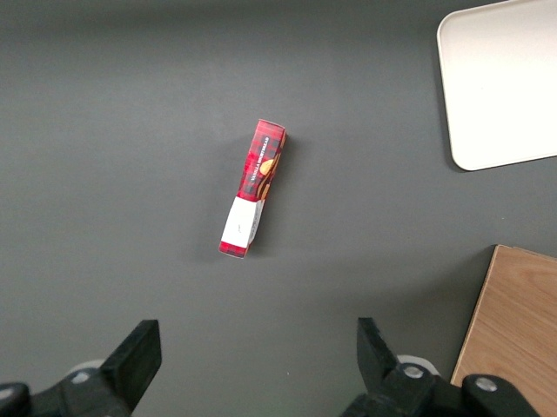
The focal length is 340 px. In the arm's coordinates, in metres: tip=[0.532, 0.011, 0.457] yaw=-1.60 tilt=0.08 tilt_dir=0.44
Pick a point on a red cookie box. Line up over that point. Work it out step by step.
Red cookie box: at (252, 188)
Where the gripper would land: (282, 218)
Offset right in the picture ≈ -0.043 m
Offset up in the picture ≈ 0.056 m
Picture right, in the arm's axes = (cos(yaw), sin(yaw)) = (cos(-1.60), sin(-1.60)) = (-0.029, -1.000)
Picture up, in the arm's axes = (-sin(yaw), cos(yaw)) = (1.000, -0.029)
Move = offset right · picture right + offset up · picture up = -0.043 · (-0.029, -1.000) + 0.056 · (1.000, -0.029) = (0.057, 0.041) m
Goal = tip + move = (0.532, 0.011) + (0.057, 0.041) = (0.589, 0.052) m
Length of the move = √(0.057² + 0.041²) = 0.070 m
Lined up before the move (within 0.02 m)? 0.070 ≥ 0.02, so no
